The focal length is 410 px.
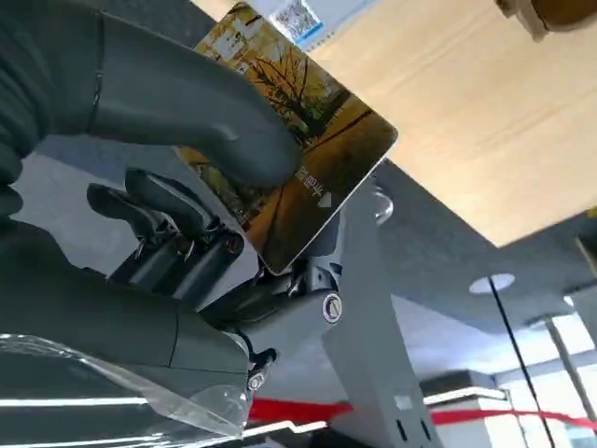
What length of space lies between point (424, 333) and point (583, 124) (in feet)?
10.263

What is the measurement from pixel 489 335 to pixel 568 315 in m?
0.617

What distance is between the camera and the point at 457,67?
0.314 m

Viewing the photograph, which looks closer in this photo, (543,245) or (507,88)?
(507,88)

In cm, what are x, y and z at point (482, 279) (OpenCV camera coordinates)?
(115.7, 35.0, 253.9)

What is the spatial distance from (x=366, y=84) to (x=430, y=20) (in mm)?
63

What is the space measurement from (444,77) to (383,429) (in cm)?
75.8

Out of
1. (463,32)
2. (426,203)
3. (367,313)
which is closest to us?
(463,32)

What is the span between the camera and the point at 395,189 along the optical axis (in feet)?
5.620

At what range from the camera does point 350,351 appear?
0.976 meters

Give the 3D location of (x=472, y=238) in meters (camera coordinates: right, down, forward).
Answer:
(0.907, 0.076, 2.111)

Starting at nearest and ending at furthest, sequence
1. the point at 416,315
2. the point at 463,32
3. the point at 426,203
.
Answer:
1. the point at 463,32
2. the point at 426,203
3. the point at 416,315

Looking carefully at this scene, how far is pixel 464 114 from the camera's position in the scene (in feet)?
1.164

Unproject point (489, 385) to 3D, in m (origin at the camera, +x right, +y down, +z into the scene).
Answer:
(2.079, 1.768, 4.381)

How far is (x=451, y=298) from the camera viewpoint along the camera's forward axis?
8.930ft

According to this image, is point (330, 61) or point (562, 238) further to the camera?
point (562, 238)

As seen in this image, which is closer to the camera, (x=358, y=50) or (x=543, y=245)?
(x=358, y=50)

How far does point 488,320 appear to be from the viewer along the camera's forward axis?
10.385 ft

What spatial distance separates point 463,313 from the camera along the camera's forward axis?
296.0 cm

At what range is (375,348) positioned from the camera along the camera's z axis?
98.8 centimetres

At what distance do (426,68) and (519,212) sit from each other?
26.7cm

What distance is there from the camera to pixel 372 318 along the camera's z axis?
1.058 metres

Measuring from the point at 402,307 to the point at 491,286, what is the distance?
580 mm
